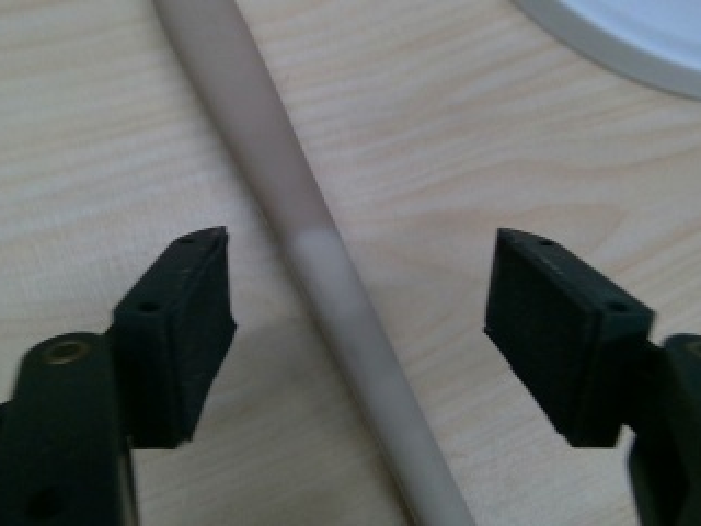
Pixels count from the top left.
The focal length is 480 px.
distance camera the spot at pixel 178,353
(Unit: centimetres) Answer: 7.3 centimeters
Report the depth value at the spot at pixel 180,152. (Unit: centimetres) Answer: 14.5 centimeters
the spot at pixel 36,55 vs the spot at pixel 693,364, which is further away Answer: the spot at pixel 36,55
Not the pixel distance, the real one: how far is the spot at pixel 511,437 from the spot at pixel 244,95? (Unit: centimetres) Answer: 12.3 centimeters
How far off is the spot at pixel 244,95 from whoever took this picture? (Unit: centimetres) Answer: 13.4 centimeters
The spot at pixel 575,342: less than 10 centimeters from camera? Answer: yes
